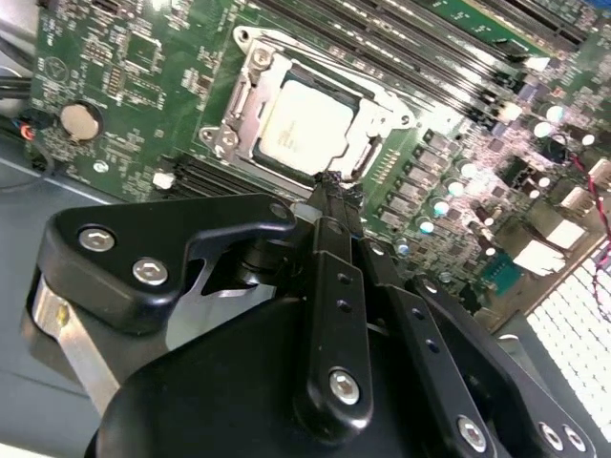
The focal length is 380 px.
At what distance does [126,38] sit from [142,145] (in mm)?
56

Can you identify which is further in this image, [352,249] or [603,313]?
[603,313]

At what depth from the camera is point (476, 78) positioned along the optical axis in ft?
0.623

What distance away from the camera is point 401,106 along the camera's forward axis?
0.657 feet

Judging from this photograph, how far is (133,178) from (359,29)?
6.03 inches

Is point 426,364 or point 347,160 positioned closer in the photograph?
point 426,364

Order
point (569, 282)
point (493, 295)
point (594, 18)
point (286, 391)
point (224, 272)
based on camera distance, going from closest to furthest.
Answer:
point (286, 391) < point (224, 272) < point (594, 18) < point (569, 282) < point (493, 295)

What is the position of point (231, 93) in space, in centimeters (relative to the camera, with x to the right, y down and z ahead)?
(-3.8, -7.1, 20.1)

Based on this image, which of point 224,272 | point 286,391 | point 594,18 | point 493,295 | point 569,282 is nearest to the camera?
point 286,391

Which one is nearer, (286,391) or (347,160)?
(286,391)

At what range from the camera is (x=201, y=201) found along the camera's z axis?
99 millimetres

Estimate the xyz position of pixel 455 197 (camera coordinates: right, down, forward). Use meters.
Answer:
(0.091, -0.018, 0.225)

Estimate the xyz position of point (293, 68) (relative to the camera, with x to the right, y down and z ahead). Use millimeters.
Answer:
(-5, -80, 190)

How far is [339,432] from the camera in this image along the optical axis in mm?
58

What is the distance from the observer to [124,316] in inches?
2.66

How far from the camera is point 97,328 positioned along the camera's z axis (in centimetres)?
6.8

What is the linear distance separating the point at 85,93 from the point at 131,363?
0.190 metres

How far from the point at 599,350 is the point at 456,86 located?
0.475ft

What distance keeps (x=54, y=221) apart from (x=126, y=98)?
0.158m

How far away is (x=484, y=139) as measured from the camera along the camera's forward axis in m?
0.208

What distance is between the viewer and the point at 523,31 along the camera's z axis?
18.1 centimetres

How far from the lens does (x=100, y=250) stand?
0.230 ft

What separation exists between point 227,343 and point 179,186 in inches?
6.63
